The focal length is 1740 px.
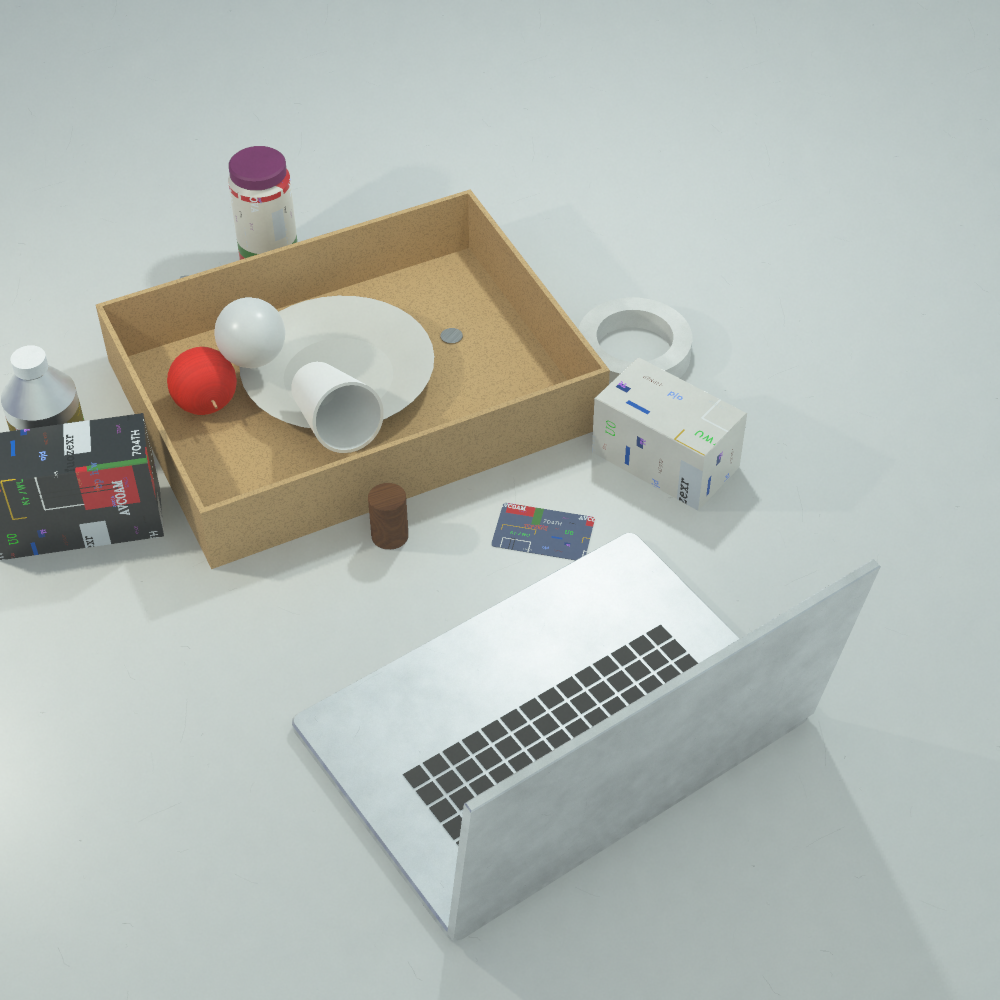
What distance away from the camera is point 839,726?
1436mm

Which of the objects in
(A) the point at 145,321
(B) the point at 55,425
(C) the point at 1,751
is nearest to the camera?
(C) the point at 1,751

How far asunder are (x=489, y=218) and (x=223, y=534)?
0.456m

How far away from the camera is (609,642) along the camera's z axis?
4.857 ft

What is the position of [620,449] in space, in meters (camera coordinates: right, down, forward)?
(0.112, -0.047, 1.614)

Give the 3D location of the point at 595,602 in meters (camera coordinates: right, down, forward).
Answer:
(0.083, 0.089, 1.509)

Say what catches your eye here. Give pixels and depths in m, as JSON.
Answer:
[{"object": "ball", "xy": [250, 332], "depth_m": 1.620}, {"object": "coin", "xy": [451, 336], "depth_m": 1.747}]

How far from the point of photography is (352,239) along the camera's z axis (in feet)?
5.776

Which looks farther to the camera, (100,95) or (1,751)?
(100,95)

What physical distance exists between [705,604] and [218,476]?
18.46 inches

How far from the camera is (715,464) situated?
157.4 centimetres

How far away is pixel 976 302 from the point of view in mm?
1786

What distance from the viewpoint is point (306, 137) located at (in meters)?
1.978

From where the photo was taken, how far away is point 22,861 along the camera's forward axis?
1355mm

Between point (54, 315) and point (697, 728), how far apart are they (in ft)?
2.818

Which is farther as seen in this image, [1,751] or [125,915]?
[1,751]

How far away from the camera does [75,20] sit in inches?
84.22

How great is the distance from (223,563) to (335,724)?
0.213 meters
